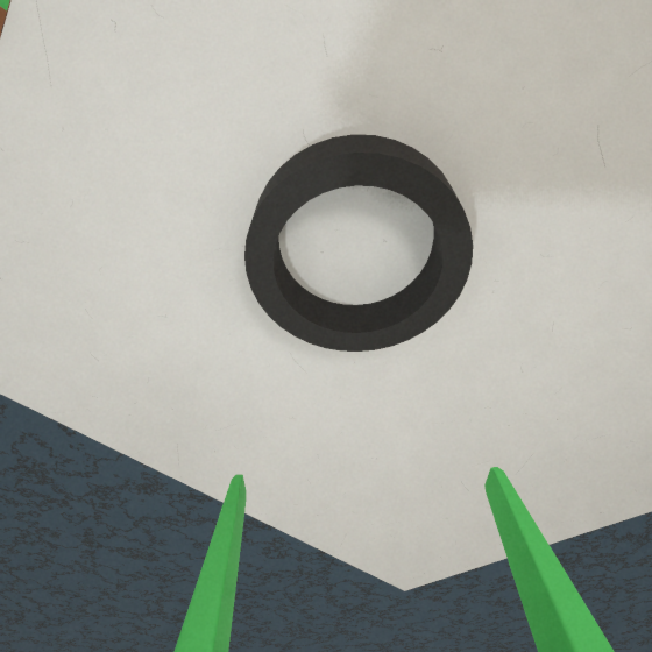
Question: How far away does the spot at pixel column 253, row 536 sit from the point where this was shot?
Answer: roughly 1998 millimetres

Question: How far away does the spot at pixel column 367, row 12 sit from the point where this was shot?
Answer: roughly 157 millimetres

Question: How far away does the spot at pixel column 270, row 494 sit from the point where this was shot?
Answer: roughly 363 millimetres

